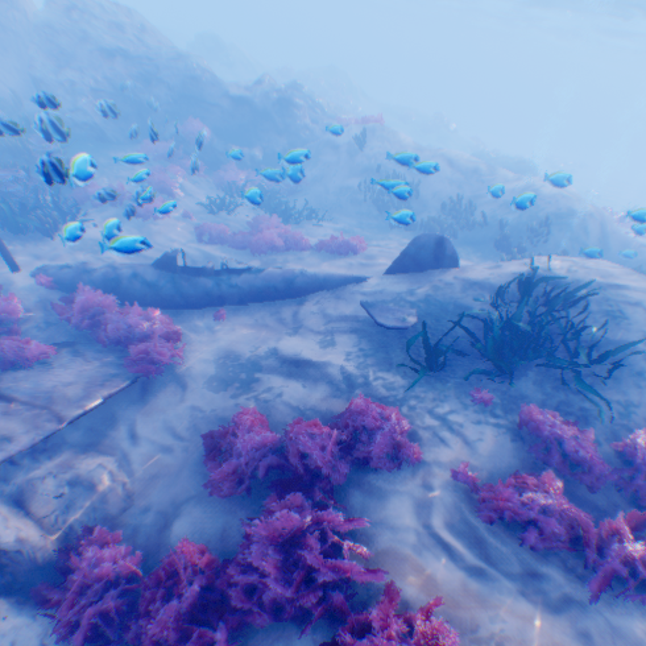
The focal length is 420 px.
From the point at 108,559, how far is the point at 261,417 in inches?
113

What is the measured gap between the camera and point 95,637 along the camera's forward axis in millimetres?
4931

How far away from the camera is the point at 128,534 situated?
6139 mm

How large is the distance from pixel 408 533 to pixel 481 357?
12.8 ft

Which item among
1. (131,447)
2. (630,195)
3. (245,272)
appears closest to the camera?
(131,447)

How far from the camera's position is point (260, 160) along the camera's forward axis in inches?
816

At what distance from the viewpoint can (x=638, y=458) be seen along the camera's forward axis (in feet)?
19.5

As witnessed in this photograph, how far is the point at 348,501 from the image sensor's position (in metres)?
5.70

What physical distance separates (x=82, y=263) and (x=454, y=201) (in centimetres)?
1420

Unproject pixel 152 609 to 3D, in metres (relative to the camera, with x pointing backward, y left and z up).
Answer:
(-4.90, 2.06, -3.48)

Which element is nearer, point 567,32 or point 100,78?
point 100,78

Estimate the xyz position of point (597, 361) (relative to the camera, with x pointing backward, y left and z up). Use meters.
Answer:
(-7.20, -4.85, -0.70)

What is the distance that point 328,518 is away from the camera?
17.2 ft

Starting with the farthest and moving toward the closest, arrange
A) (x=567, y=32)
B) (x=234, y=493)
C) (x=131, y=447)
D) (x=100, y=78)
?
1. (x=567, y=32)
2. (x=100, y=78)
3. (x=131, y=447)
4. (x=234, y=493)

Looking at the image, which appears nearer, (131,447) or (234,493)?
(234,493)

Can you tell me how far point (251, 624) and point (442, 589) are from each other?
7.48 feet

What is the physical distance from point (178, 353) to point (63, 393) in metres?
2.13

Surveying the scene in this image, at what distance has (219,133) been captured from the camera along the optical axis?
2107 centimetres

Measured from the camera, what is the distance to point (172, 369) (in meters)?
8.62

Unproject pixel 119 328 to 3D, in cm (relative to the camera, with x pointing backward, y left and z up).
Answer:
(-898, 421, -17)

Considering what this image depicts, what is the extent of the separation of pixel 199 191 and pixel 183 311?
916 centimetres

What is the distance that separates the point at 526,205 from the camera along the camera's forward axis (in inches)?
368

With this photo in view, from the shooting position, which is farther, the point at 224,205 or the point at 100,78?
the point at 100,78
